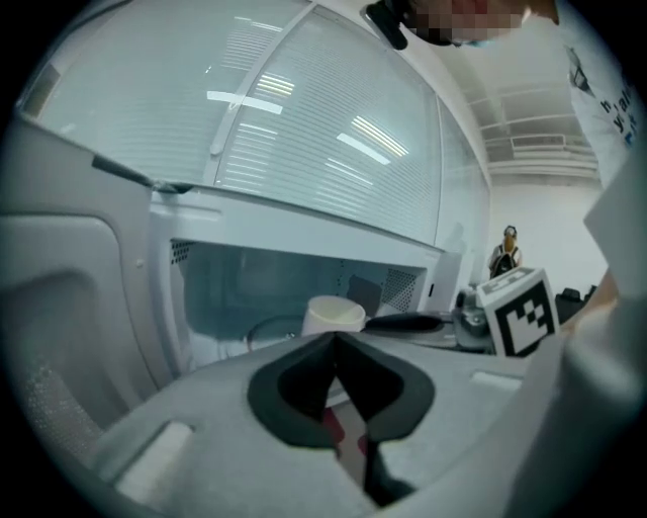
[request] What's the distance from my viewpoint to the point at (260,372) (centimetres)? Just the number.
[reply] 5.7
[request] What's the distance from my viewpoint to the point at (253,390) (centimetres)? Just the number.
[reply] 4.5
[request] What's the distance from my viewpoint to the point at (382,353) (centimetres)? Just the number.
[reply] 7.2
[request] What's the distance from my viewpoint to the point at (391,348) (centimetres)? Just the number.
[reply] 7.6
